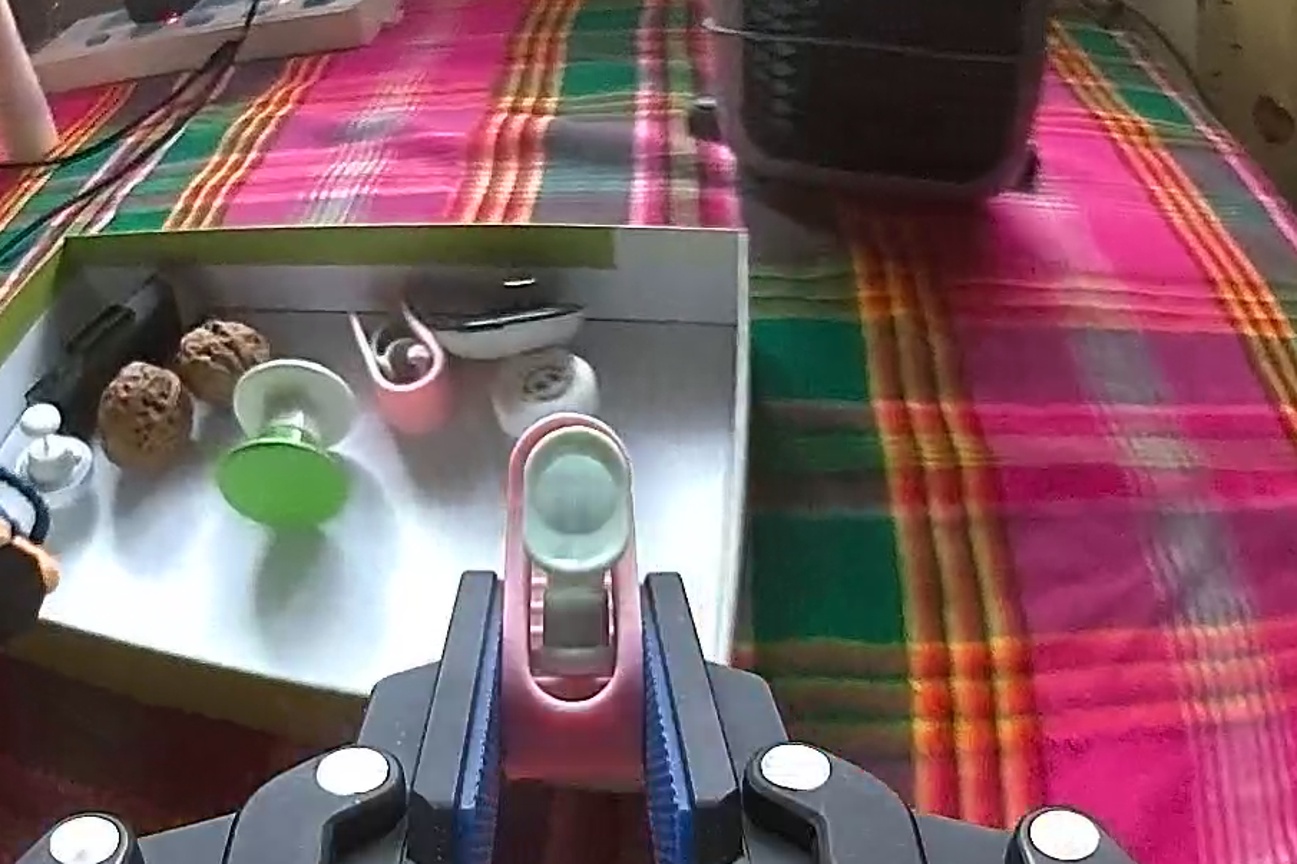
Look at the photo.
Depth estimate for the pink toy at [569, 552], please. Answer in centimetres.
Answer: 11.3 centimetres
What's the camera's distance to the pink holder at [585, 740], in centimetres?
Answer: 10.2 centimetres
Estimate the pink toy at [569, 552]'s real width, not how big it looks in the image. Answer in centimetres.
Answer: 1.7 centimetres
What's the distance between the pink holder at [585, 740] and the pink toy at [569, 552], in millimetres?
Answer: 24 millimetres
